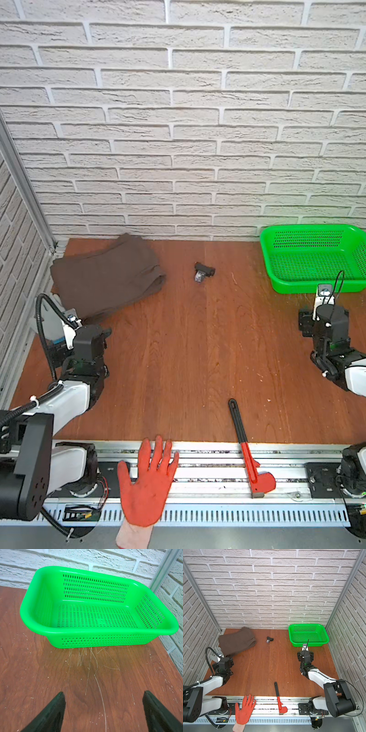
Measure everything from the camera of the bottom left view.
How long is it, the green basket at x=98, y=633? Approx. 14.6 inches
